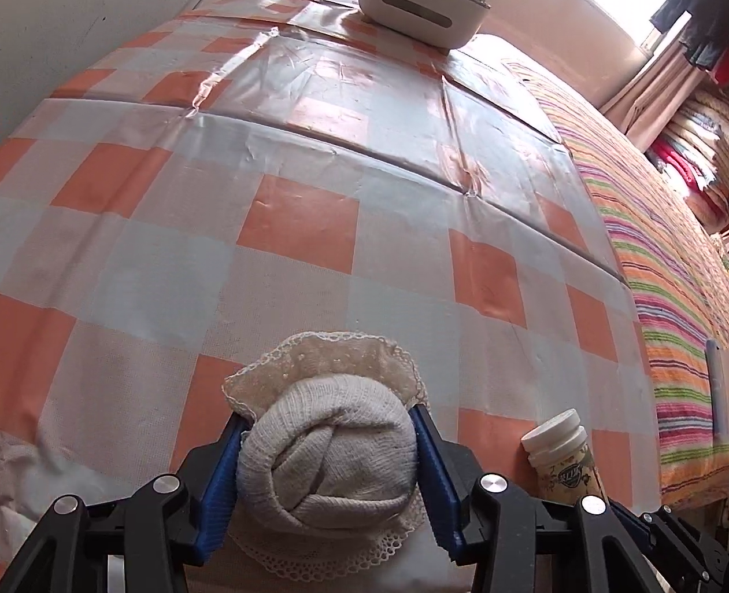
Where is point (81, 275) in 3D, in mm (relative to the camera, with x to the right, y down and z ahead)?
(-124, -13, 121)

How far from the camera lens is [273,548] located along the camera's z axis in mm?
90

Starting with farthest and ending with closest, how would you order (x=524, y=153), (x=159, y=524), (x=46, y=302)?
(x=524, y=153) > (x=46, y=302) > (x=159, y=524)

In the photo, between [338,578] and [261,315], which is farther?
[261,315]

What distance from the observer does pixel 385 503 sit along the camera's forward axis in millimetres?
86

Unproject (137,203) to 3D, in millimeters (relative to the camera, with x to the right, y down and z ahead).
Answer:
(-113, -50, 150)

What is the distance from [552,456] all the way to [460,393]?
0.057m

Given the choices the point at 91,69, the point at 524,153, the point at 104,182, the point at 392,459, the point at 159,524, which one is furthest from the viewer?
the point at 524,153

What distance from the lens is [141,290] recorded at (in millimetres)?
129

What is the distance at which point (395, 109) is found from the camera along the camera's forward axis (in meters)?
0.289

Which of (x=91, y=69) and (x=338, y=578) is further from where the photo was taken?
(x=91, y=69)

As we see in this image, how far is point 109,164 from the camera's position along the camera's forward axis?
0.510 ft

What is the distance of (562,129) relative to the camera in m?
0.568

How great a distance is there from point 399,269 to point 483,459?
10.3 cm

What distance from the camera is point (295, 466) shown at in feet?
0.266

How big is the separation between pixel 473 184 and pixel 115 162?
0.249 meters

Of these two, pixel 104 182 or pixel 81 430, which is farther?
pixel 104 182

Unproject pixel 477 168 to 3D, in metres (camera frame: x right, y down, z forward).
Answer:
(0.097, -0.109, 0.280)

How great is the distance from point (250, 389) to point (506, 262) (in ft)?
0.616

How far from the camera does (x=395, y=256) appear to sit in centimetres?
18.9

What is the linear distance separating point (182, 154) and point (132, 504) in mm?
186

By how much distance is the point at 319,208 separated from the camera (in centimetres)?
18.8

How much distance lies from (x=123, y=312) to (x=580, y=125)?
86.0 cm
